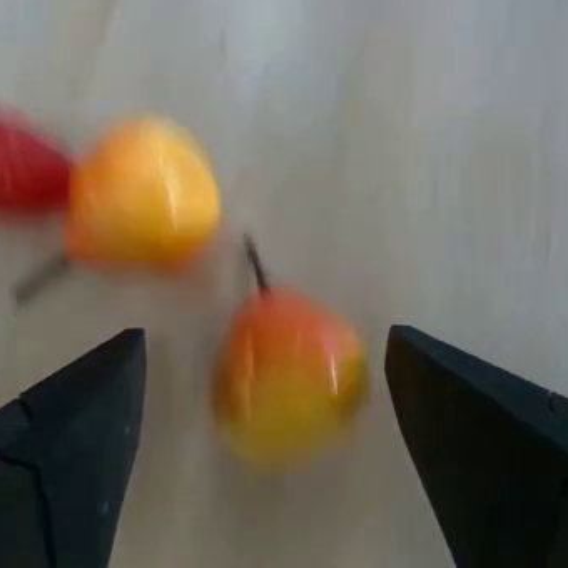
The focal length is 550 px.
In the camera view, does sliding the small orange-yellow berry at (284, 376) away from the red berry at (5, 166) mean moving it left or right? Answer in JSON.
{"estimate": "right"}
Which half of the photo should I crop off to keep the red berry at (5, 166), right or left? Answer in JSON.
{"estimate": "right"}
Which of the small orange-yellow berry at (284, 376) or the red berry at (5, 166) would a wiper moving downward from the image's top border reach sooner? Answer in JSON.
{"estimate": "the red berry"}
